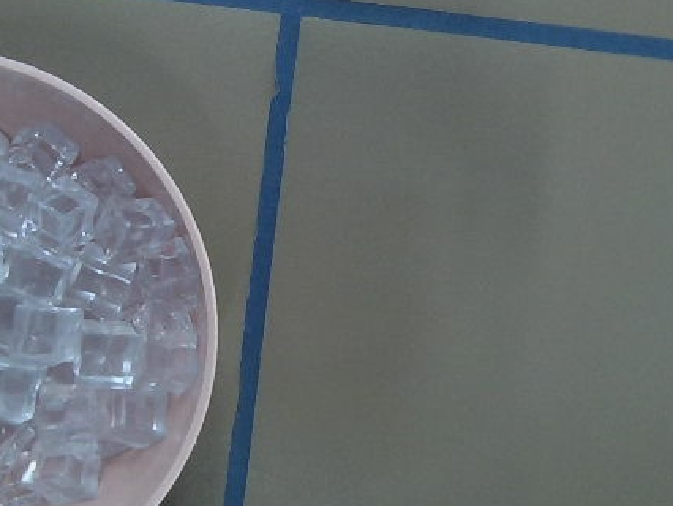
Operator: Tell me how far into the scene the spot at [283, 196] sits, measured from the camera. No need to be exact.
Robot: Maybe 36 cm.
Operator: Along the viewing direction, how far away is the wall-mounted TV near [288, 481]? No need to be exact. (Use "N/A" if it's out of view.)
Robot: N/A
Operator: Point to the pink bowl. (Use "N/A" if it's out of view.)
Robot: [177, 437]
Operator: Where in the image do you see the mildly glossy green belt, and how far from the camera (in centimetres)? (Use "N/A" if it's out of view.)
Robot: N/A
